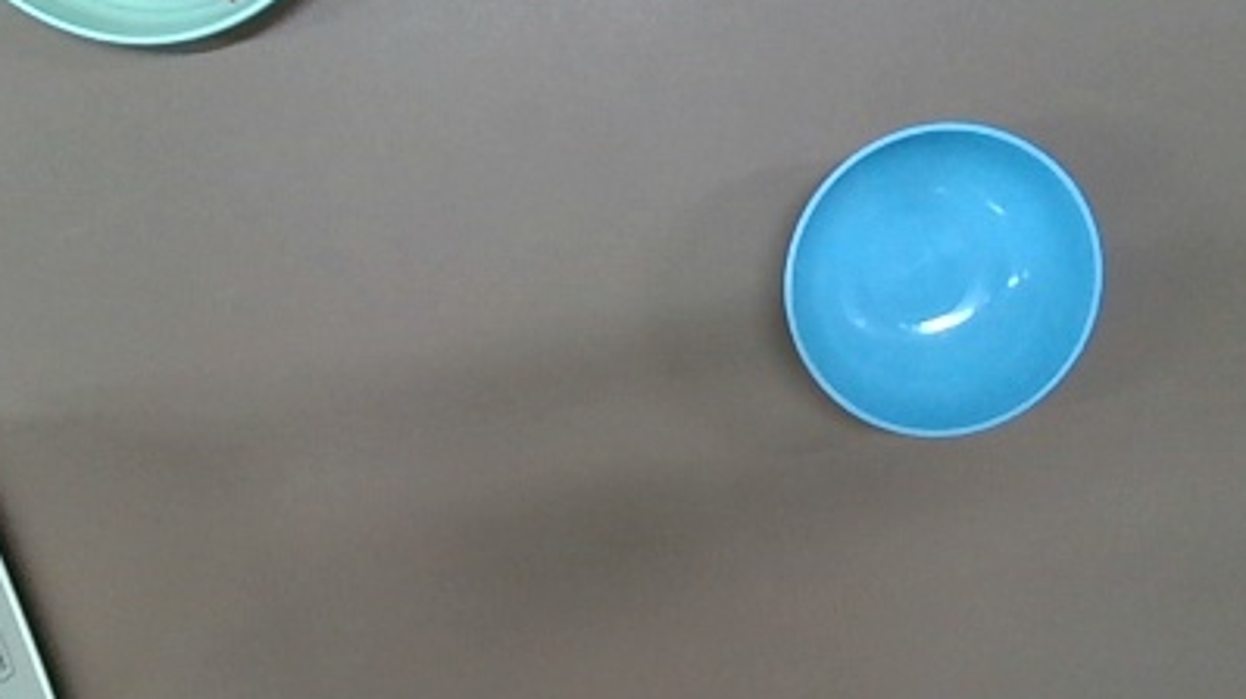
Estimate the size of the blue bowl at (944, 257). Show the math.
True size ≈ 13.3 cm
Edge pixels: (785, 279), (1100, 279)
Apparent size = 1100 − 785 = 315 px
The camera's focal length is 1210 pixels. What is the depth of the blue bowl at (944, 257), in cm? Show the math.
Depth = focal length × true size / apparent size = 1210 × 13.3 / 315 = 51.1 cm
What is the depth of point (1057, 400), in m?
0.57
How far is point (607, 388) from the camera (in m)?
0.58
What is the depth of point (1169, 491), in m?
0.58
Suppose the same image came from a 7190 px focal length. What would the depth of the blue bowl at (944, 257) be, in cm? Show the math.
Depth = focal length × true size / apparent size = 7190 × 13.3 / 315 = 303.6 cm
